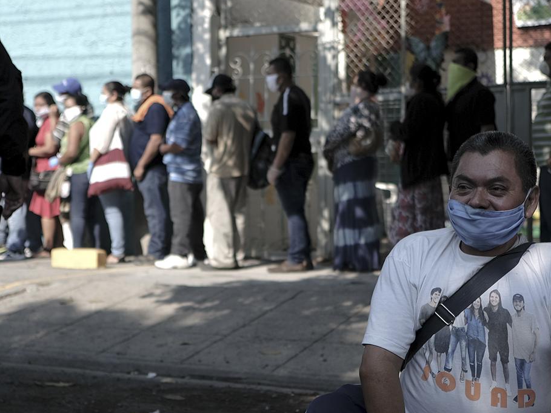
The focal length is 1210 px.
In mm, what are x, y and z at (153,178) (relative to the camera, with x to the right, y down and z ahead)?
(-1138, -256, 11223)

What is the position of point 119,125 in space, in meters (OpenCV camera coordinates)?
(-1.45, -0.76, 11.28)

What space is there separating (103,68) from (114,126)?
4.59 ft

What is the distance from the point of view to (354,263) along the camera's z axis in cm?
1010

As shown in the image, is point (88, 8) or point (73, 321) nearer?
point (73, 321)

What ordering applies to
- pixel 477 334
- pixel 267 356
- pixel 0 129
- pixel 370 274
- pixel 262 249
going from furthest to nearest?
pixel 262 249
pixel 370 274
pixel 267 356
pixel 0 129
pixel 477 334

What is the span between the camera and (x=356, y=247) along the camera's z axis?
33.0ft

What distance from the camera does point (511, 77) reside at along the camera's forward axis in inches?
393

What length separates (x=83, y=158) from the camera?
11.8 metres

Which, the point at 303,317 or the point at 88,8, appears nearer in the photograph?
the point at 303,317

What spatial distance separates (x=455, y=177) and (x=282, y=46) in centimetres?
917

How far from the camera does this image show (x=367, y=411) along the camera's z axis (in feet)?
10.3

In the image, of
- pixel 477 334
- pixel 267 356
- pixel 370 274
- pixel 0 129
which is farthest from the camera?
pixel 370 274

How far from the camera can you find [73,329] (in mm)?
8217

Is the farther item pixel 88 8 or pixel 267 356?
pixel 88 8

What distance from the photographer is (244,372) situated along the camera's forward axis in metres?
7.08

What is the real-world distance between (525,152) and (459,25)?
10.3 m

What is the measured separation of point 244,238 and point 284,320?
127 inches

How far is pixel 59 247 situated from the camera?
12180 mm

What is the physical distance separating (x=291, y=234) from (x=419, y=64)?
192cm

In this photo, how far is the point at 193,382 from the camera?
676cm

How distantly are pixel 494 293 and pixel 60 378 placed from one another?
13.6ft

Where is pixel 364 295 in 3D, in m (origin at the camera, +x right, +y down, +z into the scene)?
(0.64, 0.64, 8.65)
